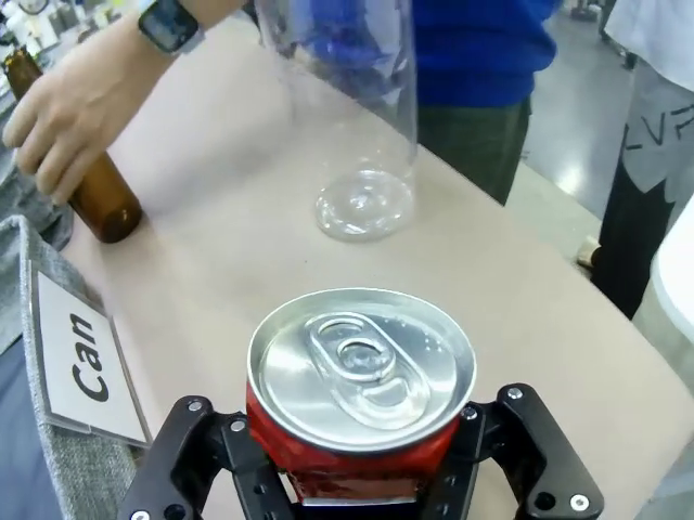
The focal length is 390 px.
The point at [357, 189] has a depth from the camera of 312 millimeters.
Depth-wise, of the point at [502, 355] and the point at [183, 235], the nearer is the point at [502, 355].
The distance from the point at [183, 235] to the point at [552, 193] is 1541 millimeters.
Looking at the point at [500, 400] and the point at [587, 391], the one further back is the point at [587, 391].
The point at [552, 193] sits 1460 millimeters from the camera.
The z-distance from the camera to the point at [594, 401] is 188 millimeters.
